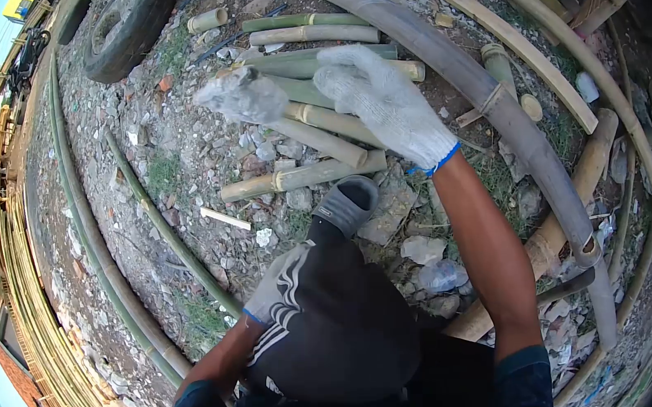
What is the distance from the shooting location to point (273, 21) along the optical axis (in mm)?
551

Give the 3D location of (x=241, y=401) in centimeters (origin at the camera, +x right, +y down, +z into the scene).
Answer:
(-12.8, 31.3, 28.8)

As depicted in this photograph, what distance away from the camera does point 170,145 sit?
0.684 meters

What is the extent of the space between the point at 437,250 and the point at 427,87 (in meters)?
0.379

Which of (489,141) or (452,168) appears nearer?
(452,168)

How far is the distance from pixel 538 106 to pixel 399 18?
395 millimetres

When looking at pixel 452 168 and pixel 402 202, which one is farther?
pixel 402 202

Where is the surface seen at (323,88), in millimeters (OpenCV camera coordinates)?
(-1, -100, 205)

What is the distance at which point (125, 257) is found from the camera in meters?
0.755

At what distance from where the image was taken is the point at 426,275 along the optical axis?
0.553m

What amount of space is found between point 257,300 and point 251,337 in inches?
2.42

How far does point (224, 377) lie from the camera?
300 millimetres

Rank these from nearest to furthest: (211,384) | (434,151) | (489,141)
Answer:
(434,151) < (211,384) < (489,141)

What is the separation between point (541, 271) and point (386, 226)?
1.318 feet

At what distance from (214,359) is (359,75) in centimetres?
43.8

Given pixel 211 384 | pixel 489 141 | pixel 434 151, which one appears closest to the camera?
pixel 434 151

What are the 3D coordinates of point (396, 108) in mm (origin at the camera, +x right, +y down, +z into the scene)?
(64, -85, 210)

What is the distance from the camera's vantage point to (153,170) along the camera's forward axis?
0.689m

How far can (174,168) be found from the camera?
683mm

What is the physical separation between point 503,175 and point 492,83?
9.24 inches

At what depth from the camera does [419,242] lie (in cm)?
51.3

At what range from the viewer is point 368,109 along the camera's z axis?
20.8 cm

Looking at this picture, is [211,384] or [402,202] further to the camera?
[402,202]
